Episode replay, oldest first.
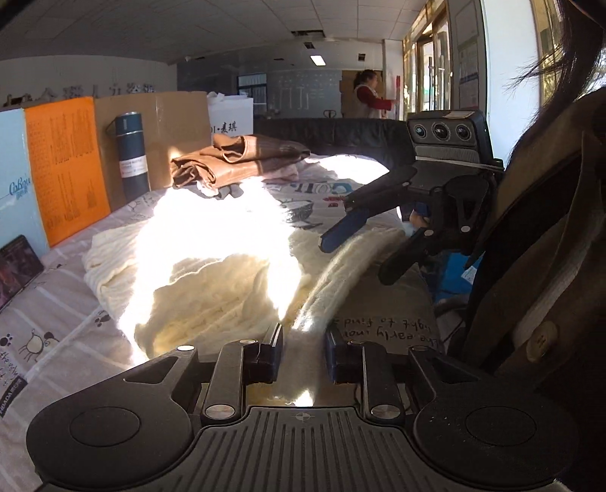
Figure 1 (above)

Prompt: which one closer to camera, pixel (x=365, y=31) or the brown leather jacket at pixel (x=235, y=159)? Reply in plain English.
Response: the brown leather jacket at pixel (x=235, y=159)

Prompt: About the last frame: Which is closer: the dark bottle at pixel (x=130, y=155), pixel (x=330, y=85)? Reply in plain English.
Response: The dark bottle at pixel (x=130, y=155), I think.

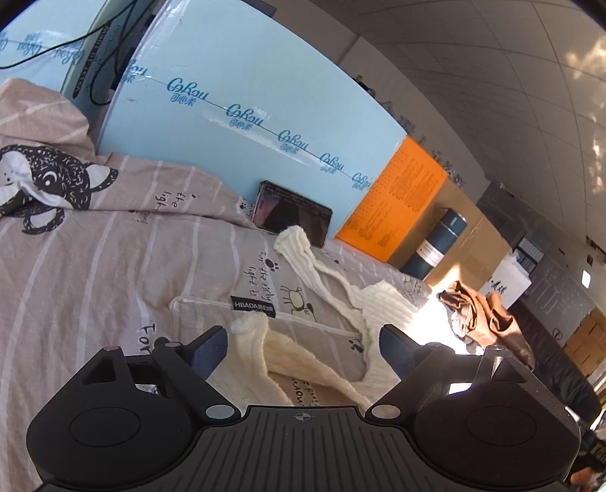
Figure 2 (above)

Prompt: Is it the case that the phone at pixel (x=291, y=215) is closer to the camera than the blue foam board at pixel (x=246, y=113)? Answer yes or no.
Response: no

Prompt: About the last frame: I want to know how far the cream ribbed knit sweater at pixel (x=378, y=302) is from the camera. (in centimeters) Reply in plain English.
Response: The depth is 41.2 cm.

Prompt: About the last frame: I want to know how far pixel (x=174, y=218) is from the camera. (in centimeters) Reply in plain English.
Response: Depth: 28.1 cm.

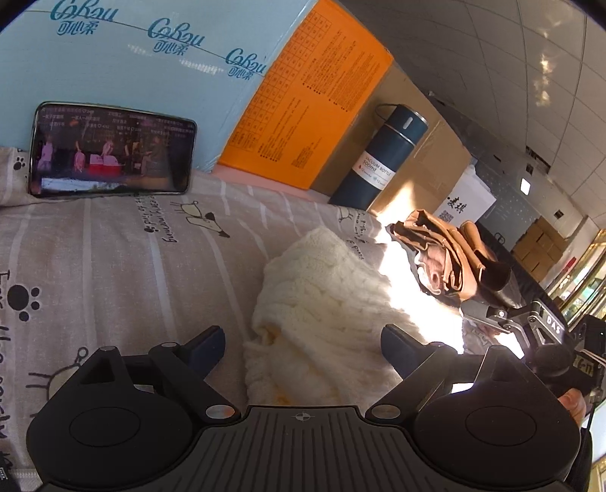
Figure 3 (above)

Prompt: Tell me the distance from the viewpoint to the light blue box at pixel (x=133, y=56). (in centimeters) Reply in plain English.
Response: 14.3 cm.

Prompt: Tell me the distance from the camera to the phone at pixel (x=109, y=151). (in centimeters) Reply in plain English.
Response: 17.3 cm or so.

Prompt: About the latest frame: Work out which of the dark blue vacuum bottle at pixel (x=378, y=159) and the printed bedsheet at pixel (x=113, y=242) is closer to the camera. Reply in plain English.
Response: the printed bedsheet

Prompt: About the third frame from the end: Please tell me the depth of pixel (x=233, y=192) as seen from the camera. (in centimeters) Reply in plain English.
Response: The depth is 52.9 cm.

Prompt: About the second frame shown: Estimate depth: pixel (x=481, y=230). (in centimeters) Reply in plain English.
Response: Looks like 70.5 cm.

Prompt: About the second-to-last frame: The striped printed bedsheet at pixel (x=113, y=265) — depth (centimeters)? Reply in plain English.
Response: Estimated at 18.3 cm.

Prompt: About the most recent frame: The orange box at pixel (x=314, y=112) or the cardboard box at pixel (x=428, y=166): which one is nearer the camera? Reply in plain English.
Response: It's the orange box.

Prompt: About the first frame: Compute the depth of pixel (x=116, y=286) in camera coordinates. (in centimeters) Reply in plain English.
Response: It's 22.6 cm away.

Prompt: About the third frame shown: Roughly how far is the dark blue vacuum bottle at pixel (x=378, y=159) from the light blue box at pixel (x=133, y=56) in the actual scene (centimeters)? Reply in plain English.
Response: roughly 37.0 cm

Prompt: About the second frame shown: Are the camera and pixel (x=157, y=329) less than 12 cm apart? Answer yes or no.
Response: no

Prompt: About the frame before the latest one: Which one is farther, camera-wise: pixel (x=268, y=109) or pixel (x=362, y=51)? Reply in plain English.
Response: Pixel (x=362, y=51), I'd say.

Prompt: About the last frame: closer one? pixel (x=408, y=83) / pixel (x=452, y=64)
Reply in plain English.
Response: Pretty sure it's pixel (x=408, y=83).

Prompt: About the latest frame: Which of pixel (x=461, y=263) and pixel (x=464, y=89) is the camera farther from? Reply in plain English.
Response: Pixel (x=464, y=89) is deeper.

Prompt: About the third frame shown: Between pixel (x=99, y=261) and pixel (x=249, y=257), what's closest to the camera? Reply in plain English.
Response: Looks like pixel (x=99, y=261).

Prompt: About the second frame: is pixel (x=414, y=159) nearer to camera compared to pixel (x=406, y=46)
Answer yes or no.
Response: yes

